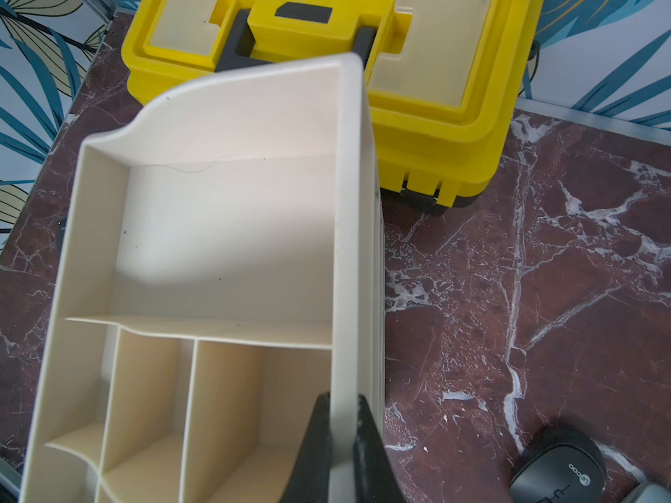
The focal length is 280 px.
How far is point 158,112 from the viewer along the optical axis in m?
0.132

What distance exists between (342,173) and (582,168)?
394 mm

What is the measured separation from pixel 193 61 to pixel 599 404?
518 millimetres

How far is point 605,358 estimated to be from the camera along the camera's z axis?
0.308 metres

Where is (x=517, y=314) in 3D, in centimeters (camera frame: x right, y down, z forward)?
(21.4, 6.9, 33.0)

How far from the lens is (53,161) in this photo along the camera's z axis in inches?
20.09

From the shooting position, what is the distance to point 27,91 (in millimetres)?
518

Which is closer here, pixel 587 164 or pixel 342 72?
pixel 342 72

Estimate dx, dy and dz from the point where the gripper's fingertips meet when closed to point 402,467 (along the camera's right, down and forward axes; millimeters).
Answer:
(76, 186, 236)

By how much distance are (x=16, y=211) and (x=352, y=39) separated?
2.389 ft

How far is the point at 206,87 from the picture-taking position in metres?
0.117

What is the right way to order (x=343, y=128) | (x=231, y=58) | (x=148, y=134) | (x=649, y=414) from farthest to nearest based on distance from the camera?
(x=649, y=414)
(x=231, y=58)
(x=148, y=134)
(x=343, y=128)

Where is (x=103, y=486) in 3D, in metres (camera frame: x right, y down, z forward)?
(-0.104, 0.098, 0.129)

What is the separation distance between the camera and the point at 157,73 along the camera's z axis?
254 millimetres

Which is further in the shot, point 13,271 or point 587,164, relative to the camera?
point 13,271

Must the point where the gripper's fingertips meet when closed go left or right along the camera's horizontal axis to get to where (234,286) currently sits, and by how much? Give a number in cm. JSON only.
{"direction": "left", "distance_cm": 5.7}

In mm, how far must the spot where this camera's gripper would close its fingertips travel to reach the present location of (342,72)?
109

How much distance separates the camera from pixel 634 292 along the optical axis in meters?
0.311

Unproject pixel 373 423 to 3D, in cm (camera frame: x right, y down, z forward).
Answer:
(1.1, 4.5, 7.9)

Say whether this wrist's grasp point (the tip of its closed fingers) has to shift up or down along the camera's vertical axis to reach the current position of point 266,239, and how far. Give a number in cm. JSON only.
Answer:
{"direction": "up", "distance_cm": 5.6}

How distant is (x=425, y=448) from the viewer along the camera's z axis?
33.0 cm

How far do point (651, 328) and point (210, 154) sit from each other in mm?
457

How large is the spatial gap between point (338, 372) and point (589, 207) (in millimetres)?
400

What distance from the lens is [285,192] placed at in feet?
0.512

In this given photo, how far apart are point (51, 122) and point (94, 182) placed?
62.0 centimetres

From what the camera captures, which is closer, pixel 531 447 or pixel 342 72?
pixel 342 72

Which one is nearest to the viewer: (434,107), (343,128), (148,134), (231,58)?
(343,128)
